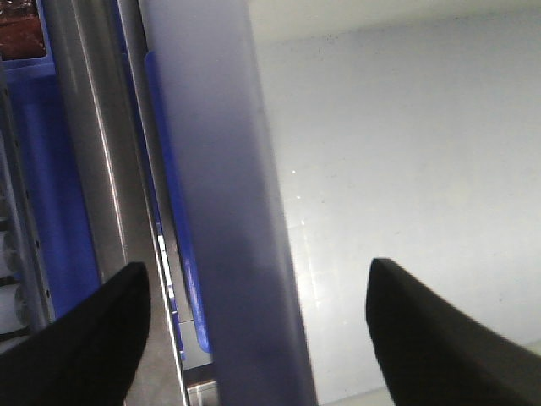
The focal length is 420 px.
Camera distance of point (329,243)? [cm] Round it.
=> 29 cm from the camera.
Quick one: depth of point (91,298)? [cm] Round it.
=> I'd estimate 9 cm.
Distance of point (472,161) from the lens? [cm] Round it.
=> Roughly 32 cm from the viewpoint.
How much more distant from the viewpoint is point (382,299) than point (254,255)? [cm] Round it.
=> Point (382,299) sits 3 cm further back.
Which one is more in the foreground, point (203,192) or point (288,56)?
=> Point (203,192) is in front.
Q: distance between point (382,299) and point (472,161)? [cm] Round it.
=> About 25 cm.
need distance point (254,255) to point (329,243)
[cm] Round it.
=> Roughly 22 cm.
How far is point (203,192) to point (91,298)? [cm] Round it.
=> The distance is about 4 cm.
